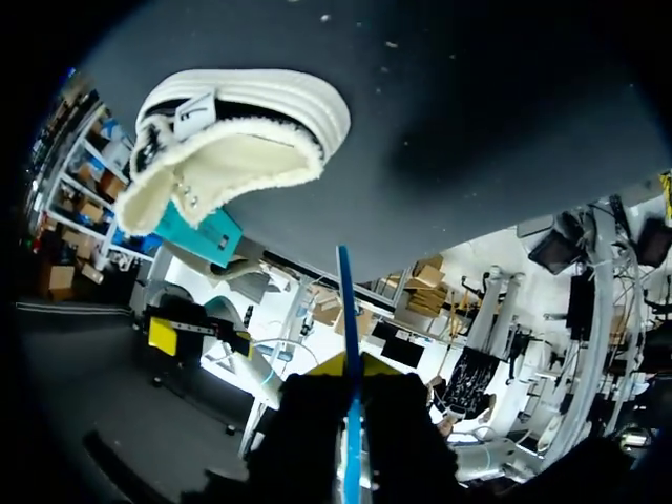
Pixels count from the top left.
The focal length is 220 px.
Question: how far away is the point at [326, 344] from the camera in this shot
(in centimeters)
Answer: 323.6 cm

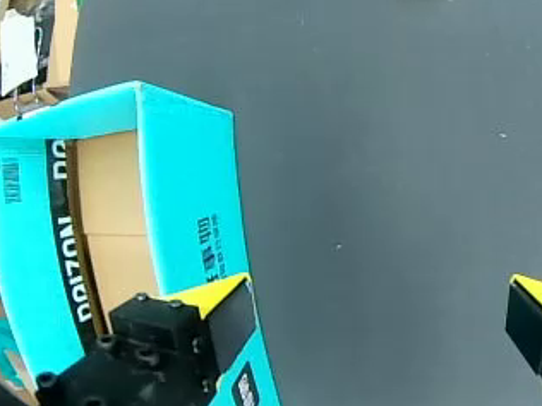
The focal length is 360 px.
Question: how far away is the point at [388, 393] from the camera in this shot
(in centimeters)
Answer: 33.1 cm

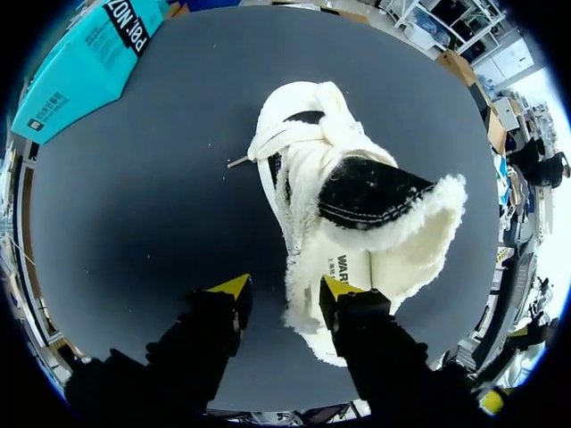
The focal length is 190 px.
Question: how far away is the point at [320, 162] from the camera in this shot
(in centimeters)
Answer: 9.3 cm

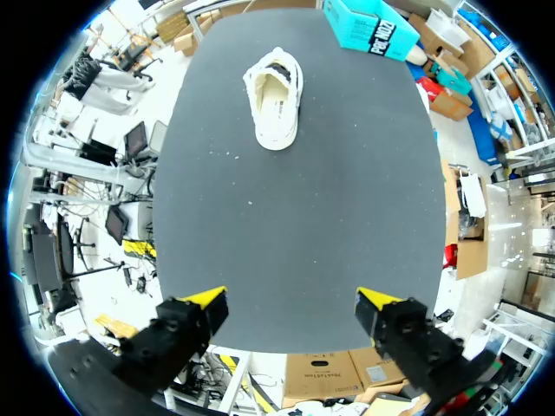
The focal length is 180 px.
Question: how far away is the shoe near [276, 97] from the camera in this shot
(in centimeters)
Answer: 30.9 cm

